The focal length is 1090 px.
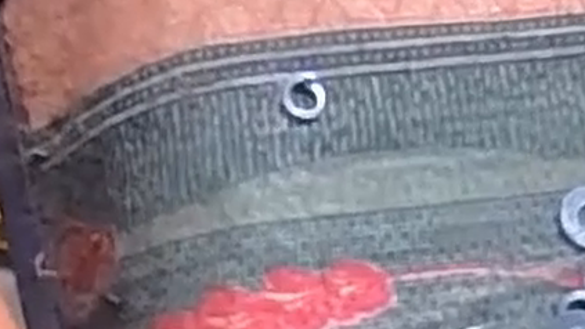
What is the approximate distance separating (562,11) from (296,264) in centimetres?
11.7

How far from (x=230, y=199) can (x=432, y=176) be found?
0.06 metres

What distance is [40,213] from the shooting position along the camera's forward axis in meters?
0.36

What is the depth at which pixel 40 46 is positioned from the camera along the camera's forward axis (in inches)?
14.12

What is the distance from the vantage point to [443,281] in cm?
31.6

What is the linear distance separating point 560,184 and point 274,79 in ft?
0.30

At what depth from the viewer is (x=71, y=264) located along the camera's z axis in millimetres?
351

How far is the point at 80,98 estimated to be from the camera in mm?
347

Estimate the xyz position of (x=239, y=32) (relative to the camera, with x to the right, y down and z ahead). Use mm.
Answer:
(-16, -39, 323)

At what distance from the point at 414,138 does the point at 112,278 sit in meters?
0.10

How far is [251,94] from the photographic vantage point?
1.046 ft

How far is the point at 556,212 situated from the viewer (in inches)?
12.72

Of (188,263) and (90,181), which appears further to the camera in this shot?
(90,181)

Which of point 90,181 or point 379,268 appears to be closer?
point 379,268

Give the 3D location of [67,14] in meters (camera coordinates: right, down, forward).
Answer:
(-0.072, -0.048, 0.352)

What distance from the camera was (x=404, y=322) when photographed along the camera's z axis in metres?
0.31

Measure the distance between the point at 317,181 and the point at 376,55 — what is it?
0.04 m

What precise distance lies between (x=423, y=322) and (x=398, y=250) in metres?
0.02

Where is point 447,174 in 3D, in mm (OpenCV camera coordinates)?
(46, 3, 323)

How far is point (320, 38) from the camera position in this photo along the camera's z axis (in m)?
0.32
